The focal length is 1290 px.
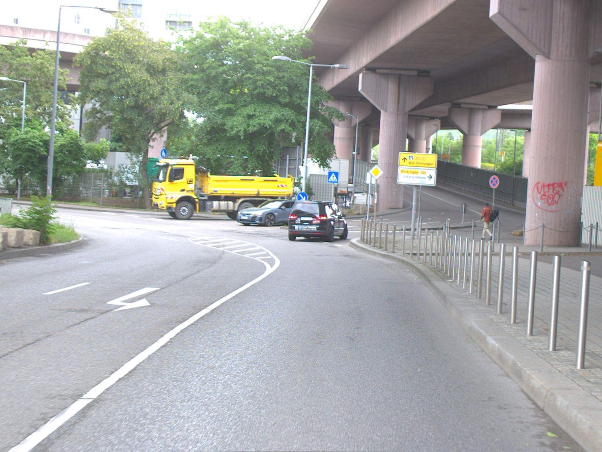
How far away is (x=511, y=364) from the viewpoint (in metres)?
12.2

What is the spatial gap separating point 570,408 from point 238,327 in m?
7.19

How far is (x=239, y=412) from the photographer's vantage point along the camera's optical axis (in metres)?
9.26

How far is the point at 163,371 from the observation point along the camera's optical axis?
37.4 feet

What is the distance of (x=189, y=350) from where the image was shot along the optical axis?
13188 mm

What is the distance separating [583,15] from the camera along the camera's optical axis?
4645 cm

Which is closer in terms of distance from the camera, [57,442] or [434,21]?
[57,442]

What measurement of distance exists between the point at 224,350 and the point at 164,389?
2.86 m

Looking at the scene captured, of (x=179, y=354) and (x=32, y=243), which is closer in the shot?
(x=179, y=354)

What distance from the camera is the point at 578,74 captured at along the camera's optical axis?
46533mm

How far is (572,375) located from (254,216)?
57742 millimetres

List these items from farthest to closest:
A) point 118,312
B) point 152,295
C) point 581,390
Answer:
1. point 152,295
2. point 118,312
3. point 581,390

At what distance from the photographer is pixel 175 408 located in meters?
9.43

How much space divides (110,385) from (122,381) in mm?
181

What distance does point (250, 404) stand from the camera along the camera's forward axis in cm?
966

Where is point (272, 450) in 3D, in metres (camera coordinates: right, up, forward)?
(-0.17, -1.36, 7.87)

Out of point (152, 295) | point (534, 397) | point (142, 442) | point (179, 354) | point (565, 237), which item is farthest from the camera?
point (565, 237)

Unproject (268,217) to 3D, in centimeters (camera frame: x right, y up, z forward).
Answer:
(-174, 43, 6787)

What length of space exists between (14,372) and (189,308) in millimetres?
7307

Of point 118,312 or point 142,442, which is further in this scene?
point 118,312

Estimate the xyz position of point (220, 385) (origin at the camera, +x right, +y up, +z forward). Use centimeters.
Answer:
(-66, -131, 1066)

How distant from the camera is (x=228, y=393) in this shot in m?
10.2

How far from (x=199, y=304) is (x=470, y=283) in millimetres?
6959
